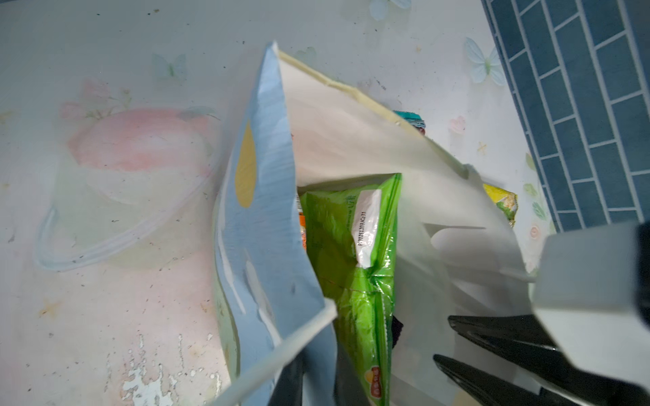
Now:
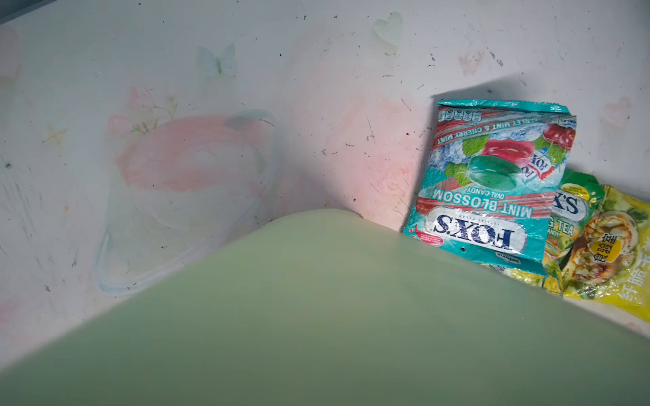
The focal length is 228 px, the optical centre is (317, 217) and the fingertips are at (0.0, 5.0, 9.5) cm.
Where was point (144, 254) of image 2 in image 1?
[93, 228]
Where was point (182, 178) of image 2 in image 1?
[135, 159]
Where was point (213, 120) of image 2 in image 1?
[165, 112]
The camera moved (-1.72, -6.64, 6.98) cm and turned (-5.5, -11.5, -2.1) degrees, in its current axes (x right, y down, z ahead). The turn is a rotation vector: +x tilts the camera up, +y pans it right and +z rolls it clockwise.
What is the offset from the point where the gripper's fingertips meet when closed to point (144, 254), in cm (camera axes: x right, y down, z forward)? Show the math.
In image 1: (93, 228)
Lens distortion: small
Without the rotation = (93, 228) rotated by (5.5, 11.5, 2.1) degrees = (169, 200)
Shift in y = 200 − 254 = -54 px
Pixels from centre = 200 − 217 = -17 px
Depth = (focal length × move down − pixels from centre × move ahead) / shift = (228 × (-6.64) − (-17) × 6.98) / (-54) = (-1513.92 − (-118.66)) / (-54) = -1395.26 / (-54) = 25.8 cm
Right of the camera ≈ -19.6 cm
Down from the camera ≈ 3.8 cm
Offset = (right, down, depth) − fingertips = (-19.6, 3.8, 25.8) − (0.0, 5.0, 9.5) = (-19.6, -1.2, 16.3) cm
Would the fingertips close on that exact spot? no
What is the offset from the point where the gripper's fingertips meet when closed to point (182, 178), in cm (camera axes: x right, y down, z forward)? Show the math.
In image 1: (135, 159)
Lens distortion: small
Without the rotation = (135, 159) rotated by (5.5, 11.5, 2.1) degrees = (199, 139)
Shift in y = 139 − 178 = -39 px
Pixels from centre = 139 − 217 = -78 px
Depth = (focal length × move down − pixels from centre × move ahead) / shift = (228 × (-6.64) − (-78) × 6.98) / (-39) = (-1513.92 − (-544.44)) / (-39) = -969.48 / (-39) = 24.9 cm
Right of the camera ≈ -14.7 cm
Down from the camera ≈ -3.9 cm
Offset = (right, down, depth) − fingertips = (-14.7, -3.9, 24.9) − (0.0, 5.0, 9.5) = (-14.7, -8.9, 15.4) cm
Would the fingertips close on that exact spot? no
